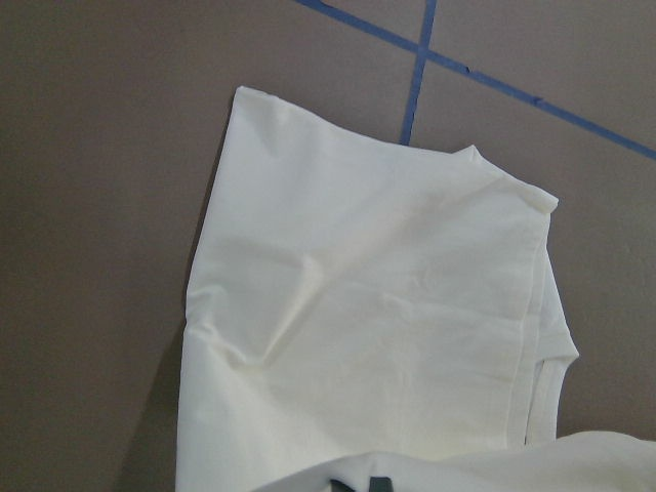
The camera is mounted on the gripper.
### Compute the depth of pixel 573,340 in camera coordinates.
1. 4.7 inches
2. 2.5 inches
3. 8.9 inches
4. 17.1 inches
4

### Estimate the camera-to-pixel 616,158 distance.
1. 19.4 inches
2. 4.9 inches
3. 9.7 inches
1

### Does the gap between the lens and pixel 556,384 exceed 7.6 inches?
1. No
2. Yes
2

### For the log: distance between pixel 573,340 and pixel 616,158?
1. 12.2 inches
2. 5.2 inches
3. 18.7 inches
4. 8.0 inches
4

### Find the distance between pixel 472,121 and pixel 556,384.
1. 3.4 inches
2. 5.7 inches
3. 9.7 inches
3

